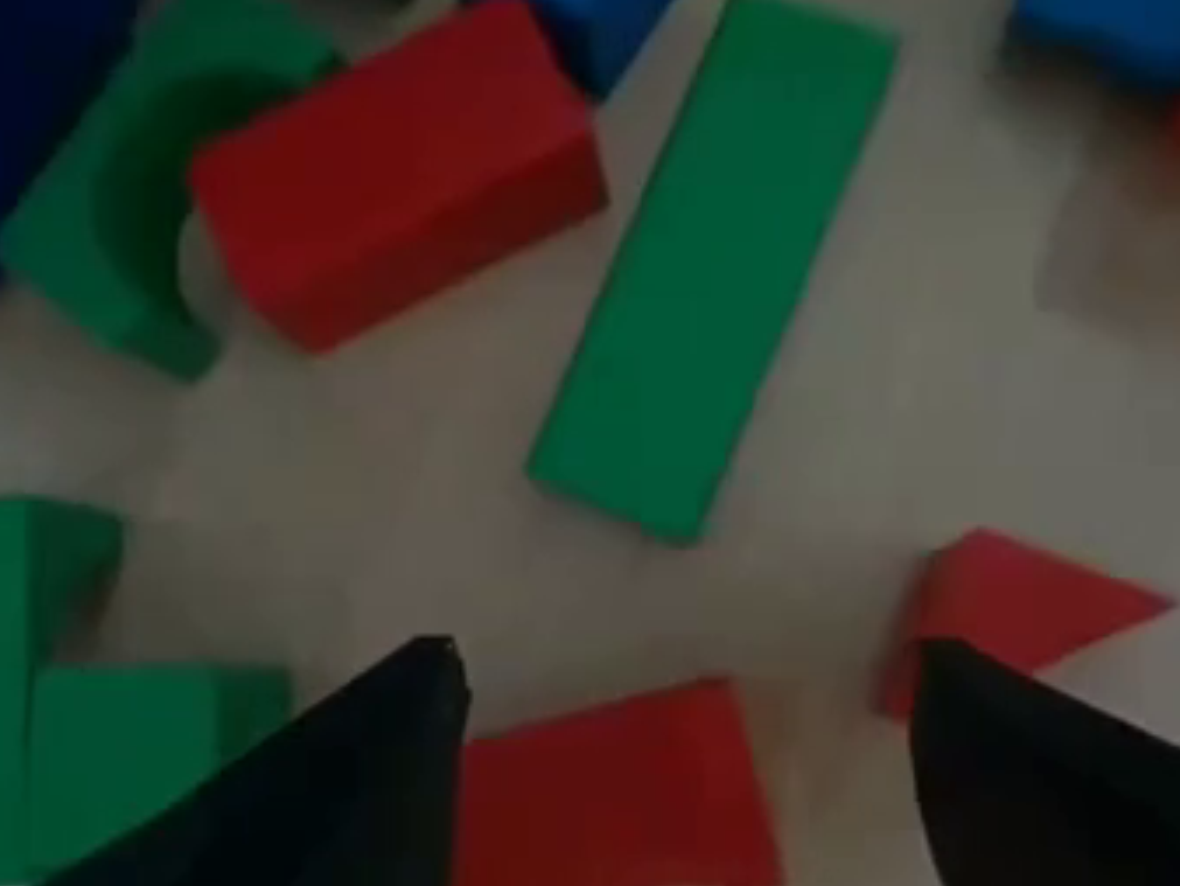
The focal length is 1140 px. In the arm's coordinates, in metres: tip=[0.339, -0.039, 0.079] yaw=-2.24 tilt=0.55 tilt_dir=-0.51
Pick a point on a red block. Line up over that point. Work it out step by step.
Red block: at (604, 814)
Where the gripper would land: (701, 698)
Offset right in the image ≈ -0.014 m
Offset up in the image ≈ -0.016 m
Image right, in the arm's axes = (cos(yaw), sin(yaw)) = (cos(-2.24), sin(-2.24)) = (-0.620, -0.784)
Image up, in the arm's axes = (-sin(yaw), cos(yaw)) = (0.784, -0.620)
Move = offset right × image right + offset up × image up = -0.014 × (-0.620, -0.784) + (-0.016) × (0.784, -0.620) = (-0.004, 0.021) m
Goal = tip + move = (0.339, -0.039) + (-0.004, 0.021) = (0.335, -0.018) m
Distance to move = √((-0.004)² + 0.021²) = 0.021 m
Lined up before moving (within 0.02 m)? 0.021 ≥ 0.02, so no
